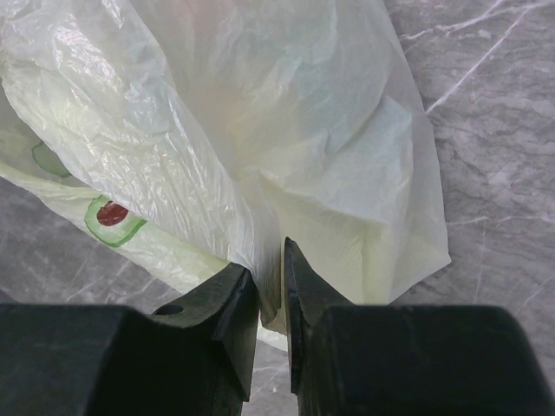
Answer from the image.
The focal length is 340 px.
Would the green fruit at pixel (110, 223) have to move leftward in the picture to reach its centre?
No.
To centre the green fruit at pixel (110, 223) by trimming the frame, which side should I trim, left or right?
Right.
